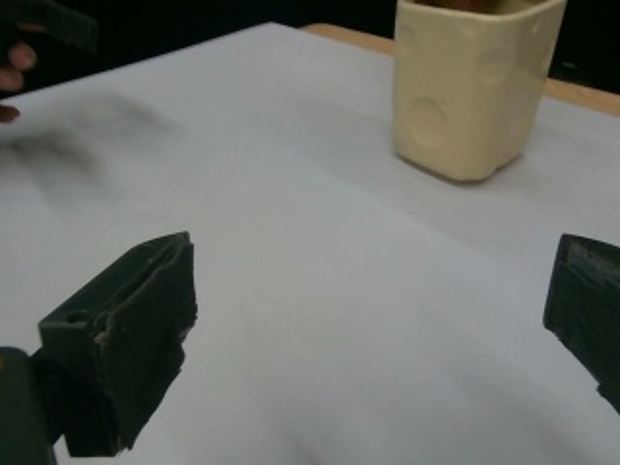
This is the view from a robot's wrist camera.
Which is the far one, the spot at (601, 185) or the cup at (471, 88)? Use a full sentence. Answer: When the spot at (601, 185) and the cup at (471, 88) are compared by camera distance, the farther is the spot at (601, 185).
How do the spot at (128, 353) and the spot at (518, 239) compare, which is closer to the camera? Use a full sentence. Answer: Of the spot at (128, 353) and the spot at (518, 239), the one in front from the camera's view is the spot at (128, 353).
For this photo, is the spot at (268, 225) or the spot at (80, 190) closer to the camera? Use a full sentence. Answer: Of the two, the spot at (268, 225) and the spot at (80, 190), the one nearest the camera is the spot at (268, 225).
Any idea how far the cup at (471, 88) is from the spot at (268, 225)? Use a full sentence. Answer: The distance from the cup at (471, 88) to the spot at (268, 225) is 148 millimeters.
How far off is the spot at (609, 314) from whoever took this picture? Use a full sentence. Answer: The range from the camera to the spot at (609, 314) is 71 millimeters.
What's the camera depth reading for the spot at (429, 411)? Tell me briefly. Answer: The spot at (429, 411) sits 172 millimeters from the camera.
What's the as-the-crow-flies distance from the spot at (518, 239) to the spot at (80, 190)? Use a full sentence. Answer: Measured point to point, the spot at (518, 239) and the spot at (80, 190) are 311 millimeters apart.
